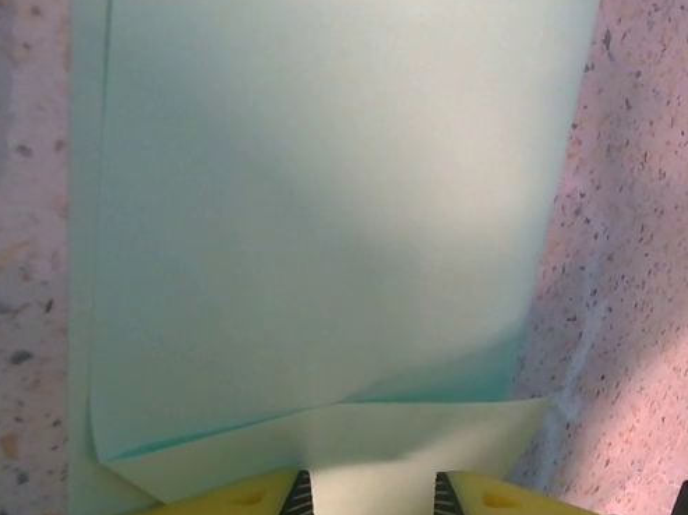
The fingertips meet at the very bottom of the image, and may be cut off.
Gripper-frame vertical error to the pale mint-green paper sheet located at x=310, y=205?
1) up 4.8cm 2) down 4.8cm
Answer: 1
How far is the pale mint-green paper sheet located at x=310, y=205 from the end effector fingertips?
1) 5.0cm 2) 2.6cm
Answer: 1
